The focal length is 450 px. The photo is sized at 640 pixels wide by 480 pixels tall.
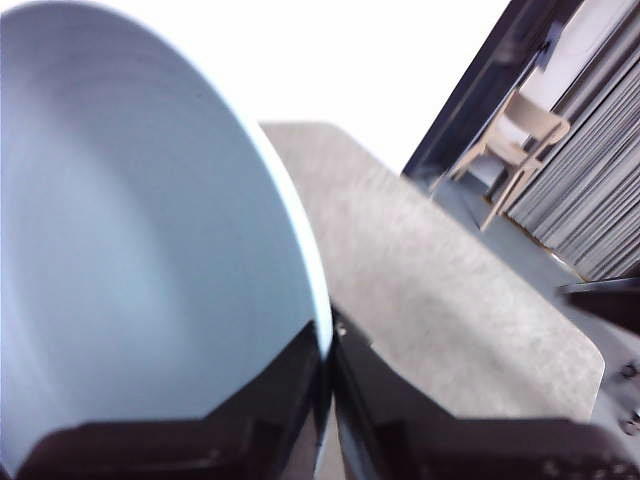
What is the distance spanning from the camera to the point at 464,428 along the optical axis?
5.6 cm

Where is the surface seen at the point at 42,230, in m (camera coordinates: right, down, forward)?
(-0.114, -0.004, 0.182)

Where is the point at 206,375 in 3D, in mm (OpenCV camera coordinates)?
(-45, 50, 169)

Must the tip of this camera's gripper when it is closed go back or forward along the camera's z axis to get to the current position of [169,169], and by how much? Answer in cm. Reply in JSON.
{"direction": "forward", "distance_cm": 2.6}

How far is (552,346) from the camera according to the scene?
0.80 metres

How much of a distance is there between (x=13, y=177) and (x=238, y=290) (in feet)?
0.33

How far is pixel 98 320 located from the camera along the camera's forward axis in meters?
0.18

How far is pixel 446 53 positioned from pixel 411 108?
0.561ft

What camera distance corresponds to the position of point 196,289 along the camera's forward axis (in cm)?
16.8

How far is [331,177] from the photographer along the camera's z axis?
0.88m

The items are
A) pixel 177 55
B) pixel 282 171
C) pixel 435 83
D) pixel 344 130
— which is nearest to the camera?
pixel 282 171

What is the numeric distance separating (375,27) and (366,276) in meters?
0.58

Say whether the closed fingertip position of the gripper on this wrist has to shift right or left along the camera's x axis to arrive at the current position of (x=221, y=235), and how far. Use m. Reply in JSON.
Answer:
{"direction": "left", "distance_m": 0.036}

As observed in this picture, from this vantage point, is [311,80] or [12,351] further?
[311,80]

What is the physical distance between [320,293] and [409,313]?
0.58 metres

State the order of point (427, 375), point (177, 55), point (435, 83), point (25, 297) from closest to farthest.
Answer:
point (177, 55)
point (25, 297)
point (427, 375)
point (435, 83)

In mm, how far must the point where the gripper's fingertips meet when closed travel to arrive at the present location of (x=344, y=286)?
523

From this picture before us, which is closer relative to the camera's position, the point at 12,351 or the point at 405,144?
the point at 12,351

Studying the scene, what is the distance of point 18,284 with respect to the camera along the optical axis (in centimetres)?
18.9

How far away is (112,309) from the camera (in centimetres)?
18.4

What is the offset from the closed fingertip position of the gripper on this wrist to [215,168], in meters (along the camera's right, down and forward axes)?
(-0.036, -0.050, 0.015)

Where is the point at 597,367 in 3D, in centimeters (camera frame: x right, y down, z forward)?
(48.3, 22.8, 81.8)

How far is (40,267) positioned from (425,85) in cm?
126.7

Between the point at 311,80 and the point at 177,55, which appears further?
the point at 311,80

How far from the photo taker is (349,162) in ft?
3.19

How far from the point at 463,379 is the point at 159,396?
531mm

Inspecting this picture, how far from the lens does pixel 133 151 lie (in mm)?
163
